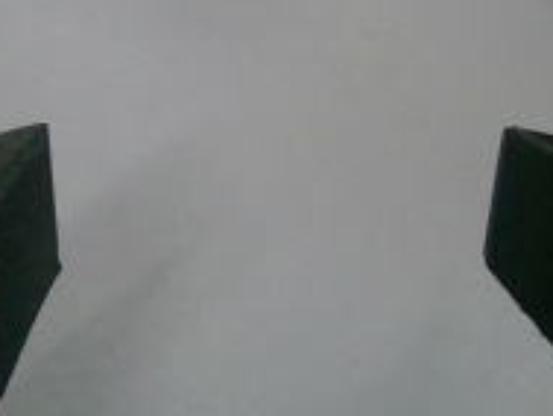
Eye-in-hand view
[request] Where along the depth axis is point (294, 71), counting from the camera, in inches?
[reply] 9
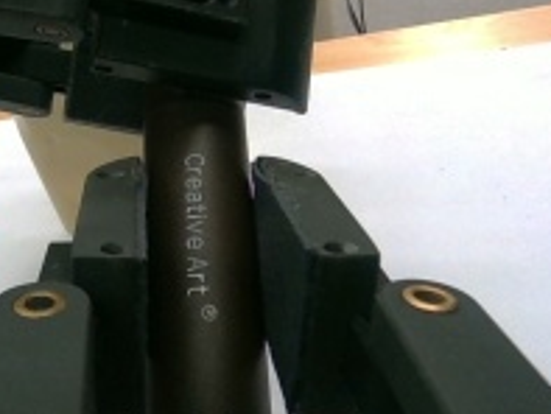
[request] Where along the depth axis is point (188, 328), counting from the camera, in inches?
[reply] 3
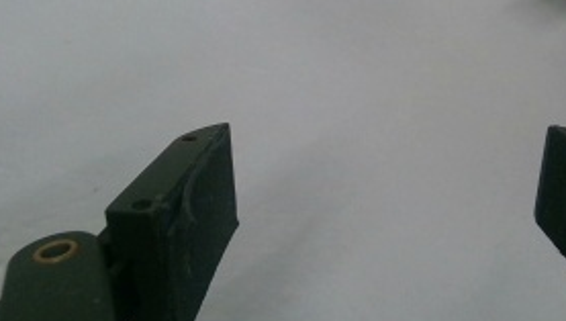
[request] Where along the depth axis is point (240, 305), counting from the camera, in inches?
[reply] 6
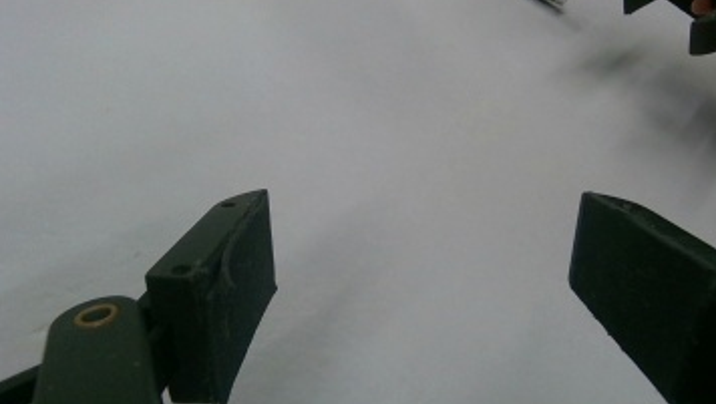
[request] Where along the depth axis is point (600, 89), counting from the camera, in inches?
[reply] 12
